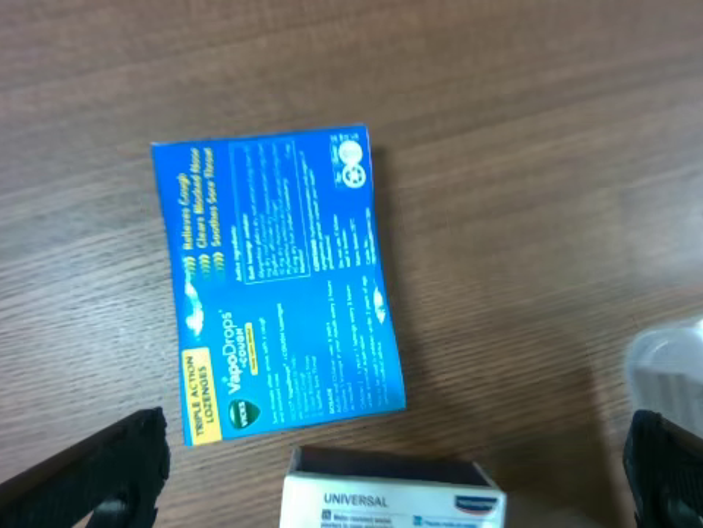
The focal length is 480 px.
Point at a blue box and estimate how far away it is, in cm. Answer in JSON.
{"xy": [281, 286], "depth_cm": 17.9}
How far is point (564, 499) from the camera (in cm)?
21.5
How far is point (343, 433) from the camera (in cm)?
20.7
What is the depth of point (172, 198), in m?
0.176
